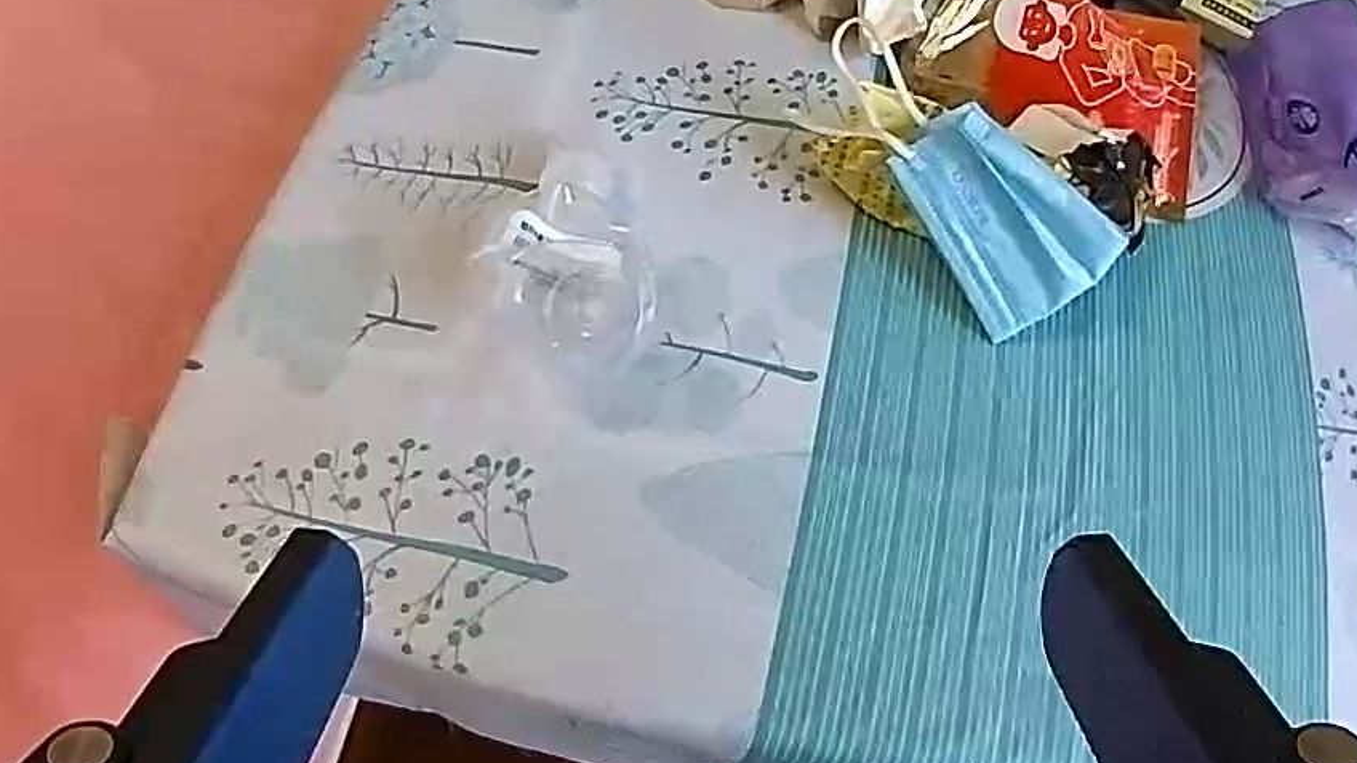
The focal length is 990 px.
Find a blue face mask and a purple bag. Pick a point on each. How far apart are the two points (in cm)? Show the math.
Blue face mask: at (1008, 224), depth ≈ 36.5 cm
Purple bag: at (1328, 130), depth ≈ 45.0 cm
Difference across the image ≈ 23.0 cm
Depth difference = 45.0 - 36.5 = 8.5 cm
Straight-line distance = sqrt(difference across the image^2 + depth difference^2) = sqrt(23.0^2 + 8.5^2) = 24.5 cm
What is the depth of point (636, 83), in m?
0.452
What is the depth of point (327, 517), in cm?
32.7
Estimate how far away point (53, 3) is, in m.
0.653
